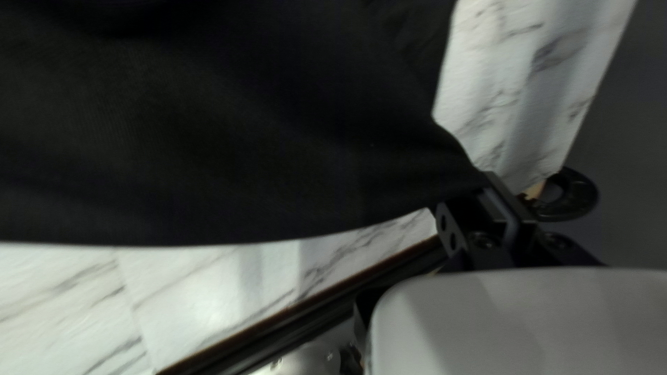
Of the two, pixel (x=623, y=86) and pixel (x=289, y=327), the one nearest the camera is pixel (x=289, y=327).
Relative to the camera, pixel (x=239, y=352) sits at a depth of 9.4 in.
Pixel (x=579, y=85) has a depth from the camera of 13.9 in.
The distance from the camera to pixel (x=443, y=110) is 9.9 in.
